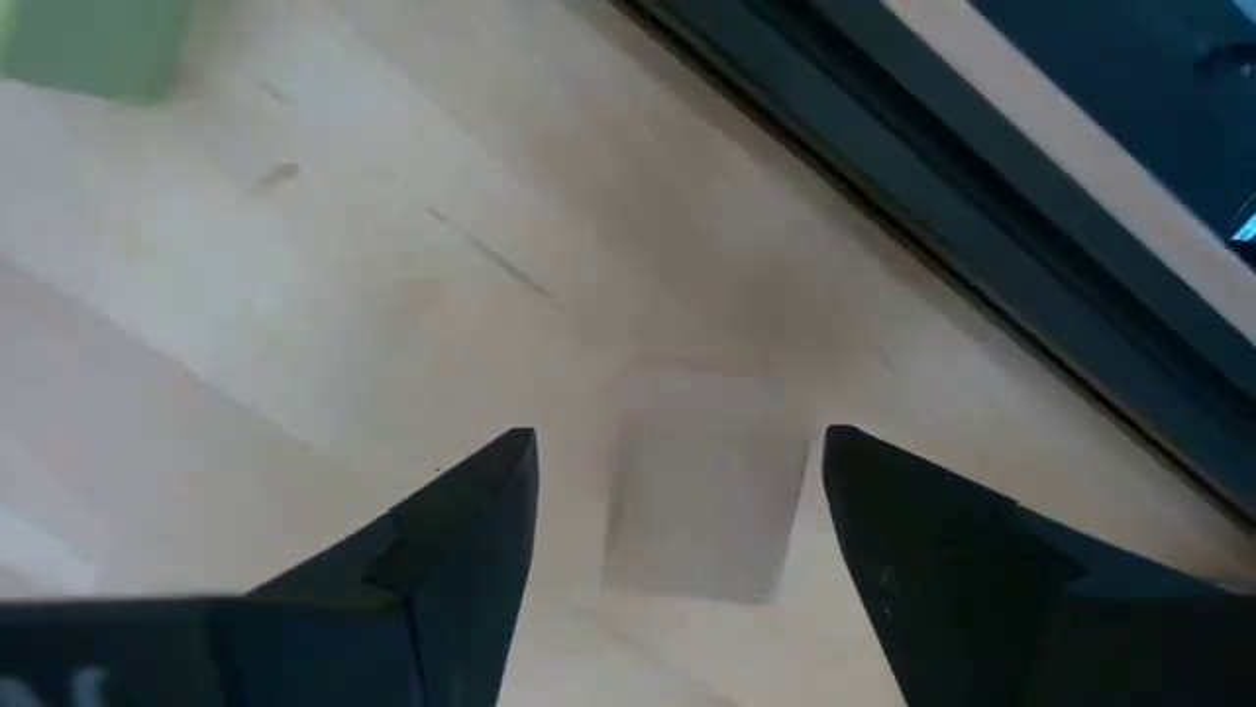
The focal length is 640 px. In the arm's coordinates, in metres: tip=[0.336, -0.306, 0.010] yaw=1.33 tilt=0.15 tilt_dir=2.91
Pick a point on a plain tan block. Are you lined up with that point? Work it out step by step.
Plain tan block: at (709, 484)
Going straight down, the gripper lands at: (680, 435)
Error right in the image ≈ 0.007 m
Error up in the image ≈ -0.011 m
Image right, in the arm's axes = (cos(yaw), sin(yaw)) = (cos(1.33), sin(1.33)) = (0.238, 0.971)
Image up, in the arm's axes = (-sin(yaw), cos(yaw)) = (-0.971, 0.238)
Move = error right × image right + error up × image up = 0.007 × (0.238, 0.971) + (-0.011) × (-0.971, 0.238) = (0.012, 0.004) m
New position = tip + move = (0.336, -0.306) + (0.012, 0.004) = (0.348, -0.302) m
Length of the move = √(0.012² + 0.004²) = 0.013 m
Lined up (within 0.02 m)? 0.013 < 0.02, so yes
